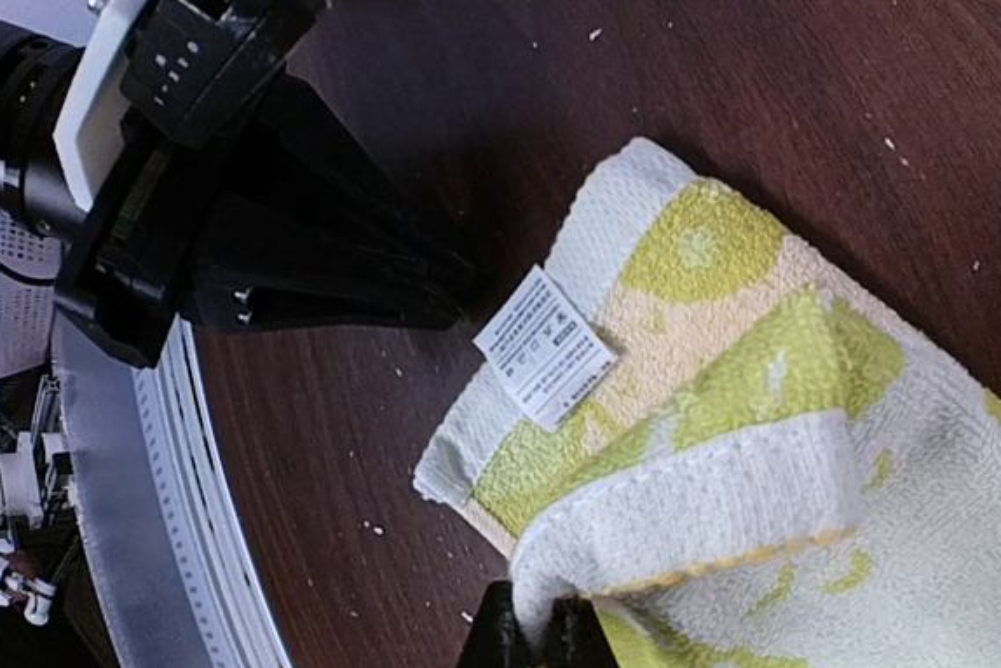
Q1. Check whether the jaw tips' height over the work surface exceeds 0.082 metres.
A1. No

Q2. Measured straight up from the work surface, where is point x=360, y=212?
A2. Its height is 0.041 metres.

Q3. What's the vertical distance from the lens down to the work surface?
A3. The camera is at 0.142 metres.

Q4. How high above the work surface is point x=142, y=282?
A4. It's 0.100 metres up.

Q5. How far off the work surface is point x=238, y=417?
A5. Its height is 0.000 metres.

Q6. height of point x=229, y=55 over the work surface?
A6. It's 0.108 metres up.

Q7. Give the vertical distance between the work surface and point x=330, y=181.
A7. Its height is 0.052 metres.

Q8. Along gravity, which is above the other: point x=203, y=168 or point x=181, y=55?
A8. Point x=181, y=55 is higher.

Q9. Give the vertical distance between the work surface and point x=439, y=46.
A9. Its height is 0.000 metres.

